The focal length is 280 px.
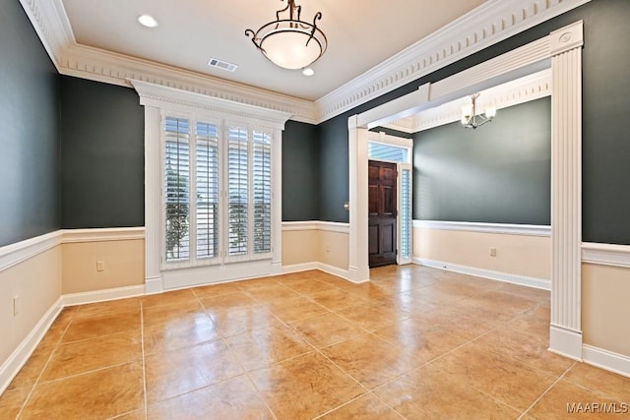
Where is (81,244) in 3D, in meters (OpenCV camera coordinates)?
(-2.88, 0.42, 3.50)

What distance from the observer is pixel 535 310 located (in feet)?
10.7

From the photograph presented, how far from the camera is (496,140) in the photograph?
15.3 ft

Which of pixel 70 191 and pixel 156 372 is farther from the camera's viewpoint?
pixel 70 191

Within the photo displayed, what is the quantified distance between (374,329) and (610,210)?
6.89 ft

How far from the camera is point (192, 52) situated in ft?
11.5

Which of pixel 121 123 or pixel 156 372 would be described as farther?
pixel 121 123

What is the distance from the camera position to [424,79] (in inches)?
134

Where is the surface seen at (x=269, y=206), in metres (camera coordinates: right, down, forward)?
(-0.79, -0.07, 4.87)

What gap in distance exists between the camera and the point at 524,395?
71.0 inches

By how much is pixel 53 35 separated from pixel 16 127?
1.43 meters

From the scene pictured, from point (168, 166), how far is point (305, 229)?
251cm

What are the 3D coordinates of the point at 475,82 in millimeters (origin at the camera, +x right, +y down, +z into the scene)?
(1624, -1291, 2865)

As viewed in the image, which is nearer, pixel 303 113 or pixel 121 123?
pixel 121 123

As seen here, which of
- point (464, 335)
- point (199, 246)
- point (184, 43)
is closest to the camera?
point (464, 335)

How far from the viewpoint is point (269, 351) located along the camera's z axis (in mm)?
2365

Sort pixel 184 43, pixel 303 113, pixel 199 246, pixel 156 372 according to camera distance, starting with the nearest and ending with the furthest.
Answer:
pixel 156 372
pixel 184 43
pixel 199 246
pixel 303 113

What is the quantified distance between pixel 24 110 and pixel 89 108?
4.28 ft

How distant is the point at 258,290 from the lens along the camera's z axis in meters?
4.07

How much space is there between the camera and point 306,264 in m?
5.34

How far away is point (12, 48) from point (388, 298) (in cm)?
430

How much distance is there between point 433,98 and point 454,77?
30cm

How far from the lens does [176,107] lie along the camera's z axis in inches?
159
